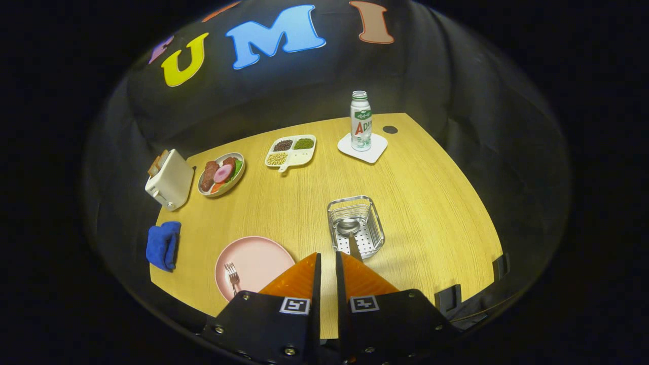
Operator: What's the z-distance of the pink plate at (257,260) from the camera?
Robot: It's roughly 287 millimetres from the lens.
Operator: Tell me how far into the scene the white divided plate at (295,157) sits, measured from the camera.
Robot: The white divided plate at (295,157) sits about 482 millimetres away.
